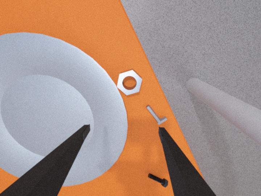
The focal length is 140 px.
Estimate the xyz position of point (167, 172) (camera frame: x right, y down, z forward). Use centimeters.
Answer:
(7.2, 14.3, 27.5)

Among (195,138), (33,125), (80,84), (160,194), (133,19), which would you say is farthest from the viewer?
(195,138)

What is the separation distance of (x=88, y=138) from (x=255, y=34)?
1.087m

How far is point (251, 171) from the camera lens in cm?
117.4

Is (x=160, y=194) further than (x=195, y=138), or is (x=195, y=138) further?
(x=195, y=138)

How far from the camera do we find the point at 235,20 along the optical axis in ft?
2.680

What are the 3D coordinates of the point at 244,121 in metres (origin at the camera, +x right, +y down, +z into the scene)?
(0.357, 0.073, 0.450)

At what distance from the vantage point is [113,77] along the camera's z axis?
0.710 feet

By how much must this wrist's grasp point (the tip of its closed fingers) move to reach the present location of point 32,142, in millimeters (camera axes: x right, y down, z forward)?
(-166, 47, 100)

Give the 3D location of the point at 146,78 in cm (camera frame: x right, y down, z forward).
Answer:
(2.5, -2.9, 21.6)

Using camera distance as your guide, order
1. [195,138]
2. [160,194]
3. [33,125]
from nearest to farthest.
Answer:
[33,125], [160,194], [195,138]

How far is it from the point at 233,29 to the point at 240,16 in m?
0.069

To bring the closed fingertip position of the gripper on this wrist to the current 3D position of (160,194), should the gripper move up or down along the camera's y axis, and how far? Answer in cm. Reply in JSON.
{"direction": "down", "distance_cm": 16.7}

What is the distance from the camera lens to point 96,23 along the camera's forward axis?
0.632ft

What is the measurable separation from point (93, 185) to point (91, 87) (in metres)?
0.209

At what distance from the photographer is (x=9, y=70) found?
208 millimetres

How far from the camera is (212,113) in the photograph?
3.314 feet

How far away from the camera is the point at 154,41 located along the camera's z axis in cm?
86.5

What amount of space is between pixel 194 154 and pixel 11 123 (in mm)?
1201

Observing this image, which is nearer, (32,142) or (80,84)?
(80,84)

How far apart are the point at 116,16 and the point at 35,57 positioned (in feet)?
0.408

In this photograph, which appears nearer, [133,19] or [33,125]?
[33,125]

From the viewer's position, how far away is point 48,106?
0.757 ft

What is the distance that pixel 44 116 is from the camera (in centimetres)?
23.7

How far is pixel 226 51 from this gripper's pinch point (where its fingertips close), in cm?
98.3

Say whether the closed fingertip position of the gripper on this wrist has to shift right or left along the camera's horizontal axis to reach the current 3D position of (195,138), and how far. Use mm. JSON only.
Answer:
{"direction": "right", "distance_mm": 497}

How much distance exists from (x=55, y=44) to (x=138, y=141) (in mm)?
195
